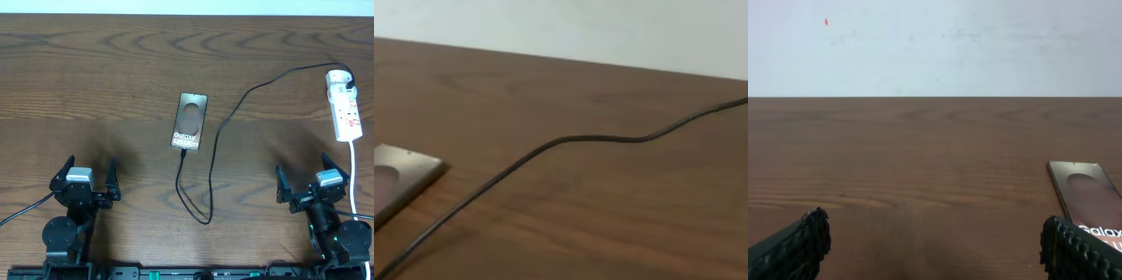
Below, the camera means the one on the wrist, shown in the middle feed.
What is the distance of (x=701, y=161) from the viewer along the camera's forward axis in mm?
423

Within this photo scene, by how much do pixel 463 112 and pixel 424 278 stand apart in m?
0.228

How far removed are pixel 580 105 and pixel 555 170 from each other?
126 mm

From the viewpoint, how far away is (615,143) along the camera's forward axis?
1.475 feet

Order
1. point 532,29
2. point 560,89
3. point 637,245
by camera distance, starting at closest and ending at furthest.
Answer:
1. point 637,245
2. point 560,89
3. point 532,29

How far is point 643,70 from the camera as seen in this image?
23.75 inches

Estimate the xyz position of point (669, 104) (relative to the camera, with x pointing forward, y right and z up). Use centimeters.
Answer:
(52.0, 12.5, 4.2)

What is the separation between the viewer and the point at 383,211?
35.9cm

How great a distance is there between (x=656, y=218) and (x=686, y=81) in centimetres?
26.8

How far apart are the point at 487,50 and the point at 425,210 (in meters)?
0.344

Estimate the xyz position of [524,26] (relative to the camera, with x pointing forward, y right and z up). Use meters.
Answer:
(0.630, -0.049, 0.157)

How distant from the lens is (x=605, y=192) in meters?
0.385

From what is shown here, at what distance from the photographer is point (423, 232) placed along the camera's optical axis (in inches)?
13.74

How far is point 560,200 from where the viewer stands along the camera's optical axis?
378 millimetres

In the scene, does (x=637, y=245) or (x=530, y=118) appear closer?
(x=637, y=245)

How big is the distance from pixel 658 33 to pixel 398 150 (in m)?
0.348

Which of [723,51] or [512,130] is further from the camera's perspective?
[723,51]

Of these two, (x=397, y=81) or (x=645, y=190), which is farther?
(x=397, y=81)

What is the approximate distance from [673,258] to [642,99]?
246 mm

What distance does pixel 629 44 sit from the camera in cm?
60.4

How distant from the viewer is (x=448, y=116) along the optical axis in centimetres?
49.8

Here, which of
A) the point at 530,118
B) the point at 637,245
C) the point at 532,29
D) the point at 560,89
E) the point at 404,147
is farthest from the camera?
the point at 532,29

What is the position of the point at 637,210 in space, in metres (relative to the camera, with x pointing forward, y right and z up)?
(0.367, 0.061, -0.056)
